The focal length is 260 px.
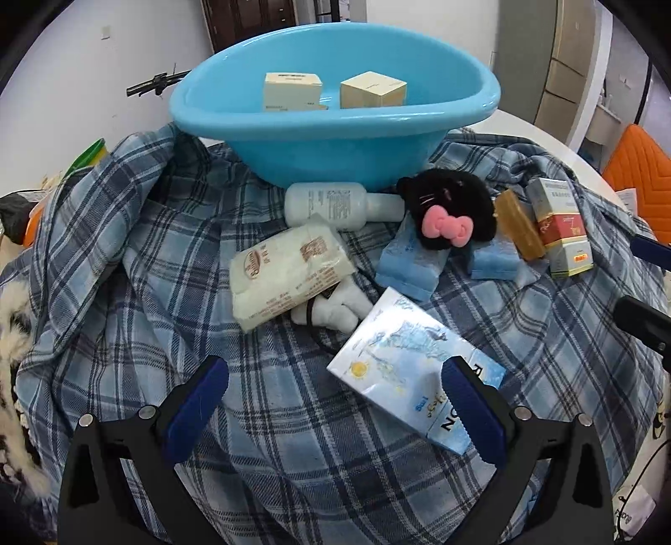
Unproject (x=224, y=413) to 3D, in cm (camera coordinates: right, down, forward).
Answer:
(-5.8, 6.8, 11.3)

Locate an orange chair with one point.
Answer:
[642,163]

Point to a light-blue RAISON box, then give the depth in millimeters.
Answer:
(415, 371), 119 millimeters

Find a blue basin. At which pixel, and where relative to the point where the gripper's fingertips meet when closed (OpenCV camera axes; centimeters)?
[336,138], offset (0.1, -10.6, -1.7)

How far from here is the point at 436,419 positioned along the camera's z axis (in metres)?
0.108

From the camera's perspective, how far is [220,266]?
0.607ft

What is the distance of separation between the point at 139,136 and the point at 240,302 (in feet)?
0.590

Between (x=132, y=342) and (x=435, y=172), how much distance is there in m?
0.230

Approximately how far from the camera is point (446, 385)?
10.3cm

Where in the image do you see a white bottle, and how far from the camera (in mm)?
(331, 203), 178 mm

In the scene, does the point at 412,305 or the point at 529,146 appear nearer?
the point at 412,305

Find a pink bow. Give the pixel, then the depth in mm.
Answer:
[460, 230], 140 mm

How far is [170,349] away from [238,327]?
2.15 inches

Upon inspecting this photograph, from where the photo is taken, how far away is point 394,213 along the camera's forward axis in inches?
7.49

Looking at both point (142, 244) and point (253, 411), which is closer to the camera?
point (253, 411)

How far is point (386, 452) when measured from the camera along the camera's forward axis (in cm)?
12.2

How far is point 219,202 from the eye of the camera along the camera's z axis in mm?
233

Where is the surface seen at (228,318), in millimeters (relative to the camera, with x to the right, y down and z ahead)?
(-76, 25, 171)

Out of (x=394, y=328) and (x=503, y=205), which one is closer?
(x=394, y=328)

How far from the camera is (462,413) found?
0.277 ft

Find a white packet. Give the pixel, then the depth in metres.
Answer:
[289,274], 0.142 metres

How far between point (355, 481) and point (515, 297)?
0.164m

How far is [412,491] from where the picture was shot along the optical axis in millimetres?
107
